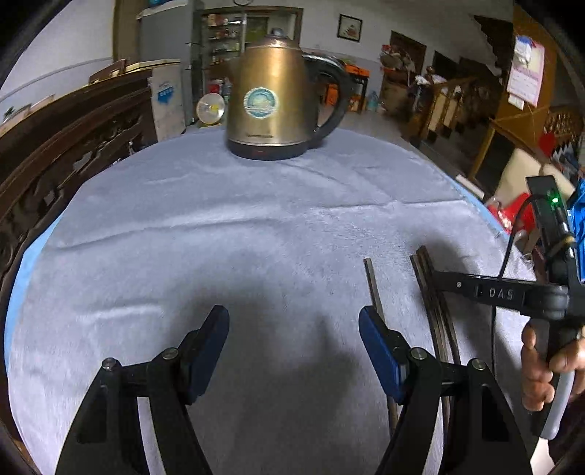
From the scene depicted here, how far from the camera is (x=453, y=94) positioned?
1.823m

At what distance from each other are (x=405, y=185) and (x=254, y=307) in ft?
1.074

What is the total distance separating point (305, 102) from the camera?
1.007 ft

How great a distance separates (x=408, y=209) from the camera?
295mm

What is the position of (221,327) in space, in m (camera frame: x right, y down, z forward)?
(-0.035, 0.038, 0.102)

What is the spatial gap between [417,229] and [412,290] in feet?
0.349

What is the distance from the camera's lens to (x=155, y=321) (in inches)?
6.14

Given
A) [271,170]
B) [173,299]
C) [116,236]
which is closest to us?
[173,299]

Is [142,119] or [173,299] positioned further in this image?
[142,119]

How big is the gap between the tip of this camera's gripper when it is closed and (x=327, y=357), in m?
0.058

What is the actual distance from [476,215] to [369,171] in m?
0.233

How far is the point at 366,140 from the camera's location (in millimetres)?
481

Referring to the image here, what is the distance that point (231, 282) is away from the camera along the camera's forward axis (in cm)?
19.2

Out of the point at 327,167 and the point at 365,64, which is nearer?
the point at 327,167

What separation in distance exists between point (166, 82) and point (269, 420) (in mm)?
2141

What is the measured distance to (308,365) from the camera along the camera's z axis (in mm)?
149

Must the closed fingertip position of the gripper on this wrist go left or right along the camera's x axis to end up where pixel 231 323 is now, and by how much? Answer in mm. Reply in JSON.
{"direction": "left", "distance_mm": 47}

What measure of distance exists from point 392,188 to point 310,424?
1.120 feet

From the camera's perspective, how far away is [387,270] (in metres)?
0.215

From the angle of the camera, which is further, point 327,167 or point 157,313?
point 327,167

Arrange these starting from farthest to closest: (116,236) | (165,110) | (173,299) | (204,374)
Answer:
(165,110) > (116,236) > (173,299) > (204,374)

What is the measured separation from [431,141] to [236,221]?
307.0 centimetres

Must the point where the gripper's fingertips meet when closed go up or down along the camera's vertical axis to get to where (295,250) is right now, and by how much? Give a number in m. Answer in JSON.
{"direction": "up", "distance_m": 0.035}

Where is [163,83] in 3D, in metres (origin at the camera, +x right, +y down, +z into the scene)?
(-1.030, -1.345, 1.205)

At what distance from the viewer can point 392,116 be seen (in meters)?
3.523

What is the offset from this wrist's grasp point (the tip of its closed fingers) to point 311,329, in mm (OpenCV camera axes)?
(16, 27, 38)

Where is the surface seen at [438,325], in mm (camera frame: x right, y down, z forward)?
(141, 72, 173)
